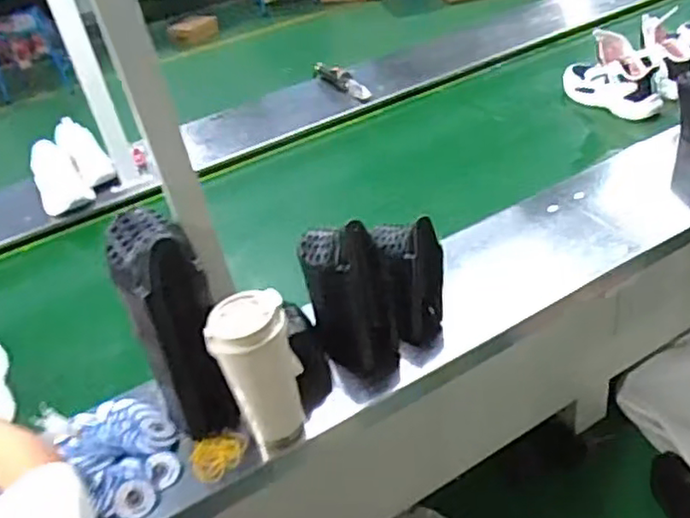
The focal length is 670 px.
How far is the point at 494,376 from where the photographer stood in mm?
1466

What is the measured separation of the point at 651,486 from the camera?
1417 millimetres

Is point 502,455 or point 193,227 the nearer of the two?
point 193,227

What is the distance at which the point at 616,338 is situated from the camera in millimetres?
1441

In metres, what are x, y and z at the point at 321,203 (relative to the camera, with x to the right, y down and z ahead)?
(-0.044, -0.106, 1.276)

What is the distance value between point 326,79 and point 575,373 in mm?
922

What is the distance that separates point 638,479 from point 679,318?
1.243 ft

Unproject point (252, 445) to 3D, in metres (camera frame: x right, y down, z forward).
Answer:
(-0.115, 0.232, 0.841)

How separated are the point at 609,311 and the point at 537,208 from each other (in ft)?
1.352

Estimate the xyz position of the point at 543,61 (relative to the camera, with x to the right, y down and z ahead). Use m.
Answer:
(0.461, -0.457, 1.531)

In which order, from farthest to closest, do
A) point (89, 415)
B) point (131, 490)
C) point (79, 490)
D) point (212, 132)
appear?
point (212, 132), point (89, 415), point (131, 490), point (79, 490)

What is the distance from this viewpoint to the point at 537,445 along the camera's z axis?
149.1cm

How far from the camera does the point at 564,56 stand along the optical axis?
1.516 metres

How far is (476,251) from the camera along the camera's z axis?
1.062 meters

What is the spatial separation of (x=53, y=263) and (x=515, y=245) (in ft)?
2.912

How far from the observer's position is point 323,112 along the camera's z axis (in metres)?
1.696

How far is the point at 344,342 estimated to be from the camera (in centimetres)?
88.1

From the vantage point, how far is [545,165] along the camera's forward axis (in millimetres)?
1305

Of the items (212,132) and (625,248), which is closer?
(625,248)

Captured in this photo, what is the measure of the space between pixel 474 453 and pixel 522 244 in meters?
0.605

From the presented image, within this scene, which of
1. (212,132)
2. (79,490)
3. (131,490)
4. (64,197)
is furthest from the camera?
(212,132)

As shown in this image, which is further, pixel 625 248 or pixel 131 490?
pixel 625 248

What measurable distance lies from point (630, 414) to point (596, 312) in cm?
27.5
